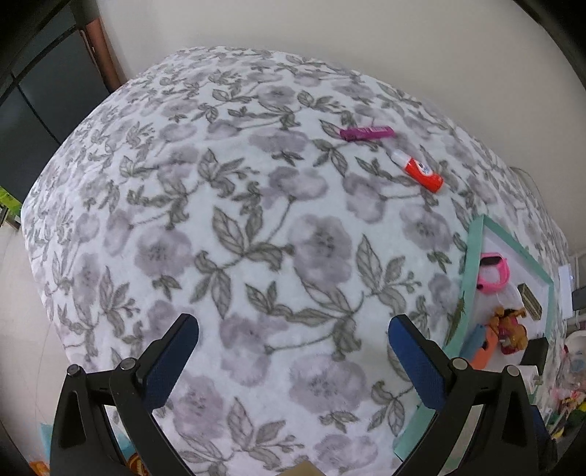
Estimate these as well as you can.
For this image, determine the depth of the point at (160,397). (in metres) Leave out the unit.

0.061

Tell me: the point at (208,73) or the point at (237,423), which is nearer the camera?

point at (237,423)

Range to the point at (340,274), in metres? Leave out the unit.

0.205

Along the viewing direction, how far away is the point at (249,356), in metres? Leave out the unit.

0.180

